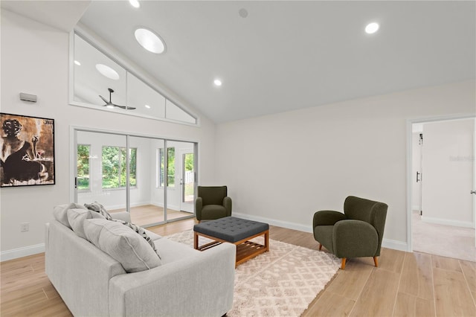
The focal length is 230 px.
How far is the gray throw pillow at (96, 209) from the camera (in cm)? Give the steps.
Edge pixels: (84, 204), (112, 219)
Real size ≈ 34.3 cm
Size in the image = √((112 − 84)² + (219 − 204)²) = 32 px
Depth = focal length × real size ÷ size in the image = 230 × 34.3 ÷ 32 = 246.5 cm
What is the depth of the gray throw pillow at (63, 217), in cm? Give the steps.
Edge pixels: (77, 203), (59, 222)
Real size ≈ 26.9 cm
Size in the image = √((77 − 59)² + (222 − 203)²) = 26 px
Depth = focal length × real size ÷ size in the image = 230 × 26.9 ÷ 26 = 238.0 cm
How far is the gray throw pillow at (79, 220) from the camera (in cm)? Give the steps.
Edge pixels: (67, 212), (104, 218)
Real size ≈ 34.5 cm
Size in the image = √((104 − 67)² + (218 − 212)²) = 37 px
Depth = focal length × real size ÷ size in the image = 230 × 34.5 ÷ 37 = 214.5 cm
